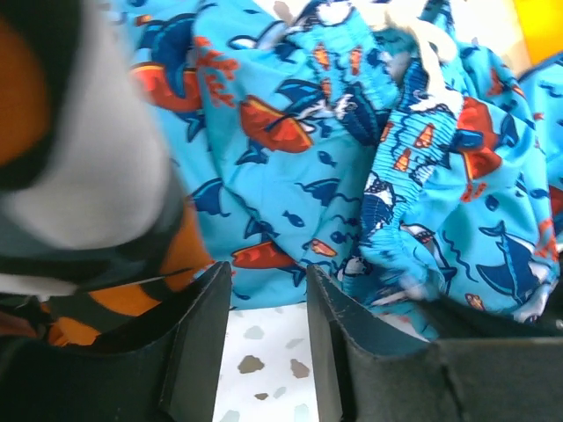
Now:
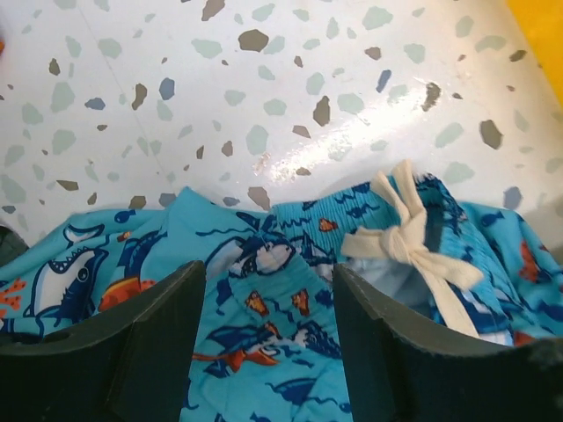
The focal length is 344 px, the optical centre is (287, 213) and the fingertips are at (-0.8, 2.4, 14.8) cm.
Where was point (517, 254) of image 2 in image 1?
[488, 78]
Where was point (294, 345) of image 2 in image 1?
[332, 117]
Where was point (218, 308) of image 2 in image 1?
[286, 60]
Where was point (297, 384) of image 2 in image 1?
[324, 184]
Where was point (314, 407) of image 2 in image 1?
[341, 203]
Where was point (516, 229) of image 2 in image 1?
[488, 58]
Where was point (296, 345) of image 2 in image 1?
[334, 116]
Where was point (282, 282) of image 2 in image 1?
[344, 35]
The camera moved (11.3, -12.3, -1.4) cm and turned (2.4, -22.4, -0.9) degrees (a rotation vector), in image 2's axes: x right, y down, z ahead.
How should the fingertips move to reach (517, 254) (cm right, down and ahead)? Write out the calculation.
In image 1: (488, 78)
Lens distortion: small
With the camera's turn undone = (488, 78) rotated by (-2.4, 22.4, 0.9) degrees = (734, 48)
Disparity in x = 734 - 517 = 217 px
Pixels from centre = 734 - 287 = 447 px
Depth = (focal length · move right - pixels from centre · move ahead) / disparity = (344 · 11.3 - 447 · (-1.4)) / 217 = (3887.2 - (-625.8)) / 217 = 4513 / 217 = 20.8 cm
Right of the camera ≈ 14.1 cm
Down from the camera ≈ 2.5 cm
From the fingertips = (right, down, depth) - fingertips = (14.1, 2.5, 20.8) - (-0.8, 2.4, 14.8) = (14.9, 0.1, 6.0) cm
Between the fingers? no
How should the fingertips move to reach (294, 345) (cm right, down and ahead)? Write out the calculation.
In image 1: (332, 117)
Lens distortion: small
With the camera's turn undone = (332, 117) rotated by (-2.4, 22.4, 0.9) degrees = (485, 122)
Disparity in y = 122 - 345 = -223 px
Pixels from centre = 122 - 213 = -91 px
Depth = (focal length · move down - pixels from centre · move ahead) / disparity = (344 · (-12.3) - (-91) · (-1.4)) / (-223) = (-4231.2 - 127.4) / (-223) = -4358.6 / (-223) = 19.5 cm
Right of the camera = (x - centre x) · depth / focal length = (294 - 287) · 19.5 / 344 = 0.4 cm
Down from the camera = (y - centre y) · depth / focal length = (345 - 213) · 19.5 / 344 = 7.5 cm
From the fingertips = (right, down, depth) - fingertips = (0.4, 7.5, 19.5) - (-0.8, 2.4, 14.8) = (1.2, 5.1, 4.7) cm
Between the fingers? no
